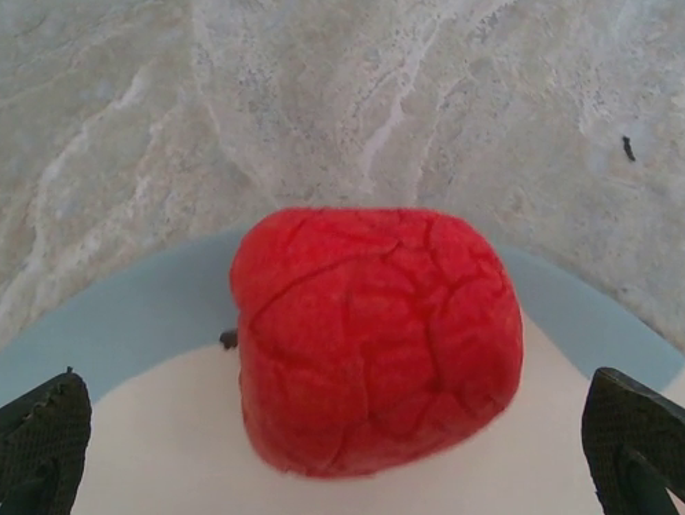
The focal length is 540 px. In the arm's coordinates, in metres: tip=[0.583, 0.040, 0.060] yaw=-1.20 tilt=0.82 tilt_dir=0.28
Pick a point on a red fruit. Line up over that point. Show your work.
Red fruit: at (373, 336)
Going straight down, the gripper lands at: (337, 400)
Offset right in the picture ≈ 0.006 m
Offset up in the picture ≈ 0.010 m
Picture right, in the arm's axes = (cos(yaw), sin(yaw)) = (cos(-1.20), sin(-1.20)) = (0.362, -0.932)
Picture up, in the arm's axes = (-sin(yaw), cos(yaw)) = (0.932, 0.362)
Move = offset right × picture right + offset up × picture up = 0.006 × (0.362, -0.932) + 0.010 × (0.932, 0.362) = (0.011, -0.002) m
Target = tip + move = (0.583, 0.040) + (0.011, -0.002) = (0.594, 0.038) m
Length of the move = √(0.011² + (-0.002)²) = 0.011 m
Lined up before moving (within 0.02 m)? 0.011 < 0.02, so yes
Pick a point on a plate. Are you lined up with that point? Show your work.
Plate: at (125, 329)
Going straight down, the gripper lands at: (337, 400)
Offset right in the picture ≈ -0.052 m
Offset up in the picture ≈ 0.019 m
Picture right, in the arm's axes = (cos(yaw), sin(yaw)) = (cos(-1.20), sin(-1.20)) = (0.362, -0.932)
Picture up, in the arm's axes = (-sin(yaw), cos(yaw)) = (0.932, 0.362)
Move = offset right × picture right + offset up × picture up = -0.052 × (0.362, -0.932) + 0.019 × (0.932, 0.362) = (-0.001, 0.055) m
Target = tip + move = (0.583, 0.040) + (-0.001, 0.055) = (0.582, 0.095) m
Length of the move = √((-0.001)² + 0.055²) = 0.055 m
Lined up (within 0.02 m)? 0.055 ≥ 0.02, so no
